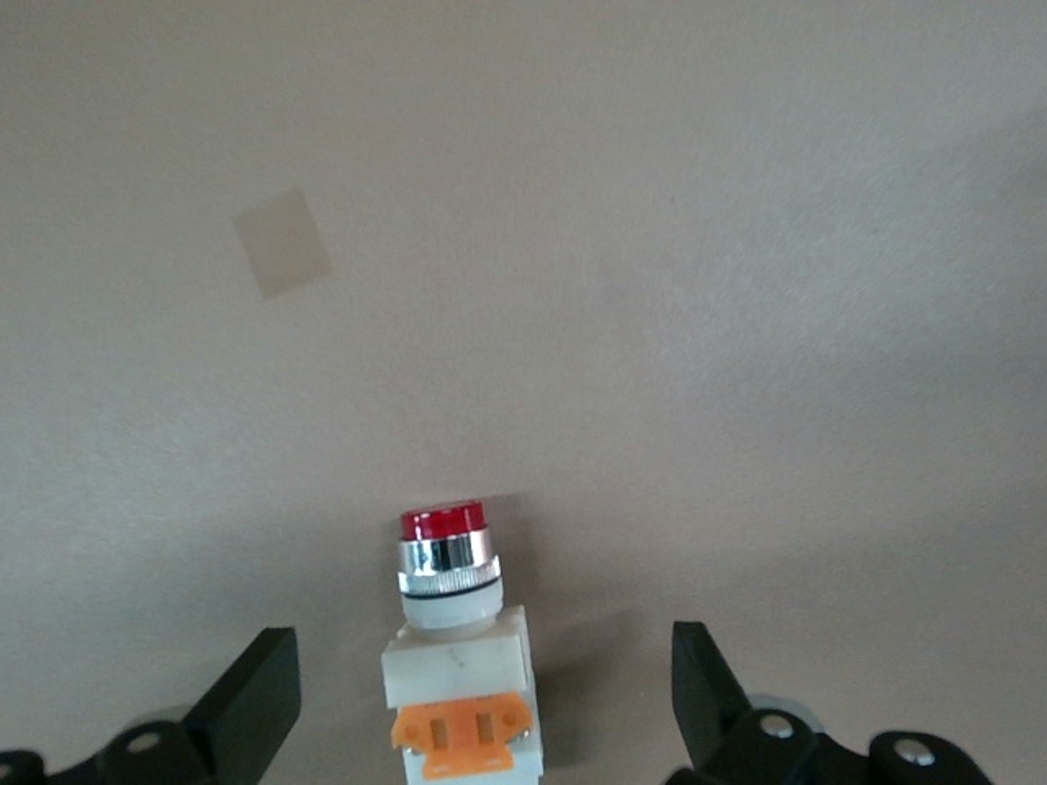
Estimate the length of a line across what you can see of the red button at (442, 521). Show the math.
Actual size ≈ 2.2 cm
Endpoints: (403, 528), (483, 514)
Size in the image = √((483 − 403)² + (528 − 514)²) = 81 px
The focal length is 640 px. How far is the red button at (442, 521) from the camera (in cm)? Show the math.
Depth = focal length × actual size ÷ size in the image = 640 × 2.2 ÷ 81 = 17.4 cm
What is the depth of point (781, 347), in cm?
19.0
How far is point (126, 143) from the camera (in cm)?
19.6
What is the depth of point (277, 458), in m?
0.191
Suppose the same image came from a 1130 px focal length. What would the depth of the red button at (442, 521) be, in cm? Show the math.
Depth = focal length × actual size ÷ size in the image = 1130 × 2.2 ÷ 81 = 30.7 cm
